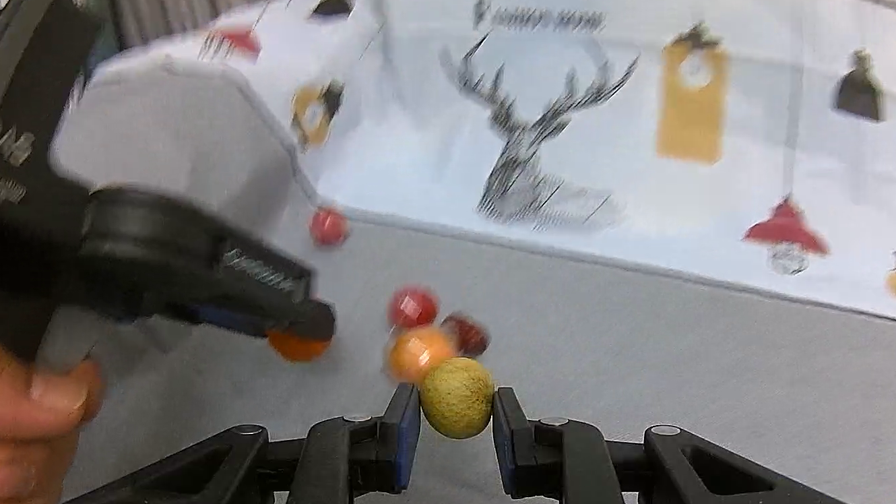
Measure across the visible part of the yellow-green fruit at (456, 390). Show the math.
True size: about 2.5 cm
Opposite edges: (450, 437), (461, 357)
Size in pixels = sqrt((461 - 450)^2 + (437 - 357)^2) = 81 px
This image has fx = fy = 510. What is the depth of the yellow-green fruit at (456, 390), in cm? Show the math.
Depth = focal length * true size / size in pixels = 510 * 2.5 / 81 = 15.7 cm
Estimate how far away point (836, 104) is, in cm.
34.3
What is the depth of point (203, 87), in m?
0.356
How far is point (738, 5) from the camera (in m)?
0.360
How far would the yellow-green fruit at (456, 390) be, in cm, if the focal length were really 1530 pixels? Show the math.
Depth = focal length * true size / size in pixels = 1530 * 2.5 / 81 = 47.2 cm
